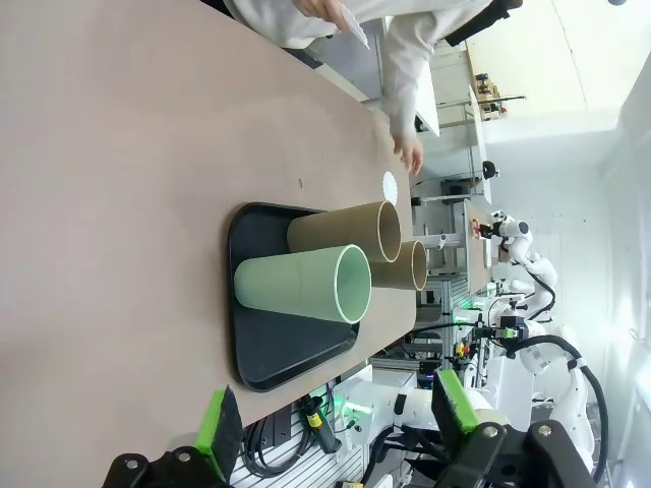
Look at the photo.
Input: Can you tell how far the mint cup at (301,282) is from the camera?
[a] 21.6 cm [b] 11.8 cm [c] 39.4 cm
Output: c
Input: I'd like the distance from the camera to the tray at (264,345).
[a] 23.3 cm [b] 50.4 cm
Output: b
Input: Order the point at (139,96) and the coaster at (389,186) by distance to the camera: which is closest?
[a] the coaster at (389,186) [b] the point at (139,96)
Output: b
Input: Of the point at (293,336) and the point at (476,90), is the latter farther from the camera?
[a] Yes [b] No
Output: a
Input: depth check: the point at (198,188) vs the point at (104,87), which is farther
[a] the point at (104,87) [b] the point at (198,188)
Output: b
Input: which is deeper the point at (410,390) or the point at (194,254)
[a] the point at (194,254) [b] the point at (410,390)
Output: b
